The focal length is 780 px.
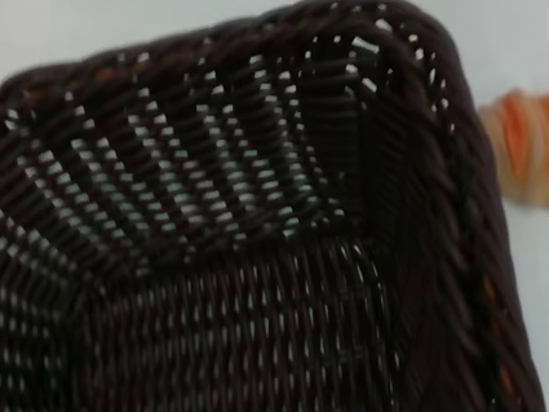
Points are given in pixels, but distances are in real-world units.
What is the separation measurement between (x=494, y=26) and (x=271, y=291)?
0.209 metres

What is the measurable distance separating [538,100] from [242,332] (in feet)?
0.636

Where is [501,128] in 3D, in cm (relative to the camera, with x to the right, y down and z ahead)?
(11.6, -4.0, 39.9)

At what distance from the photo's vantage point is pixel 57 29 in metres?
0.409

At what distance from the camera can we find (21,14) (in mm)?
410

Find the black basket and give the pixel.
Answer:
(265, 354)

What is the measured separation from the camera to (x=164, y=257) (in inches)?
15.39

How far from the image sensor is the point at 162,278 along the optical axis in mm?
389

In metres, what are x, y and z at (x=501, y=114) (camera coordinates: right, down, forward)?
(0.117, -0.047, 0.402)

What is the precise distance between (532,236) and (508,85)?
0.090 metres

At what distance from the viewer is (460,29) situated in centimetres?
45.1

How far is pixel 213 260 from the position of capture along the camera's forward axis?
389mm

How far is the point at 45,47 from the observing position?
402mm

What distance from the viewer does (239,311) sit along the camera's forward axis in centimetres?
37.3

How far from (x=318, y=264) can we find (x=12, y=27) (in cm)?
19.4
